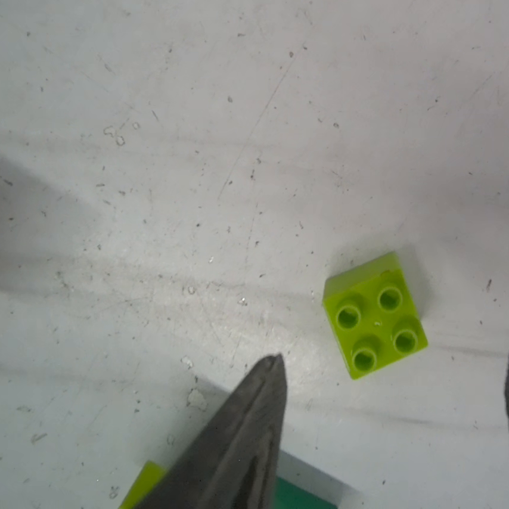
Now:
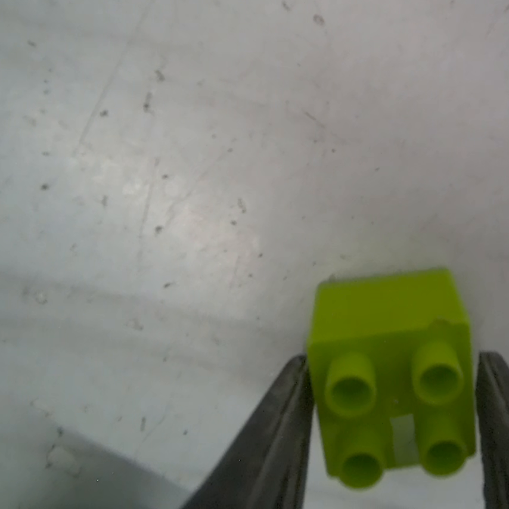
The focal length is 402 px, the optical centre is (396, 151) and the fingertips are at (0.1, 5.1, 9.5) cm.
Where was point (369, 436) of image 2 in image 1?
[363, 341]
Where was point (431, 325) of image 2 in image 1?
[382, 273]
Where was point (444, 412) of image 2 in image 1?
[397, 317]
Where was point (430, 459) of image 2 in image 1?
[398, 345]
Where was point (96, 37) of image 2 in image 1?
[228, 145]
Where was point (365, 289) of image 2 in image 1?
[371, 263]
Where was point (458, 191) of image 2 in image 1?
[415, 204]
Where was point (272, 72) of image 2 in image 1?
[314, 153]
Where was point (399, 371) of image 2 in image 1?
[372, 300]
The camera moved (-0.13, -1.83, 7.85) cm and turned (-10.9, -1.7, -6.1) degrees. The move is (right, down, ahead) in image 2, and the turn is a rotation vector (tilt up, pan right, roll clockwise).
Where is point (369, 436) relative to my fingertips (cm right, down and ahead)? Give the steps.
Match in image 1: (363, 341)
Lens distortion: small
Corrected for the turn = (363, 341) rotated by (10.9, 1.7, 6.1) degrees = (362, 250)
Parallax in y = 250 − 436 = -186 px
Pixels from centre = 250 − 151 = 99 px
Depth = (focal length × move down − pixels from centre × move ahead) ÷ parallax = (402 × (-1.83) − 99 × 7.85) ÷ (-186) = (-735.66 − 777.15) ÷ (-186) = -1512.81 ÷ (-186) = 8.1 cm
Right of the camera ≈ -0.5 cm
Down from the camera ≈ 5.4 cm
Offset = (right, down, depth) − fingertips = (-0.5, 5.4, 8.1) − (0.1, 5.1, 9.5) = (-0.6, 0.3, -1.4) cm
Between the fingers? yes
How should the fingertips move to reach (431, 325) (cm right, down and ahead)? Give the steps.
Match in image 1: (382, 273)
Lens distortion: small
Corrected for the turn = (382, 273) rotated by (10.9, 1.7, 6.1) degrees = (386, 192)
Parallax in y = 192 − 325 = -133 px
Pixels from centre = 192 − 151 = 41 px
Depth = (focal length × move down − pixels from centre × move ahead) ÷ parallax = (402 × (-1.83) − 41 × 7.85) ÷ (-133) = (-735.66 − 321.85) ÷ (-133) = -1057.51 ÷ (-133) = 8.0 cm
Right of the camera ≈ 0.7 cm
Down from the camera ≈ 3.2 cm
Offset = (right, down, depth) − fingertips = (0.7, 3.2, 8.0) − (0.1, 5.1, 9.5) = (0.6, -1.9, -1.5) cm
Between the fingers? no
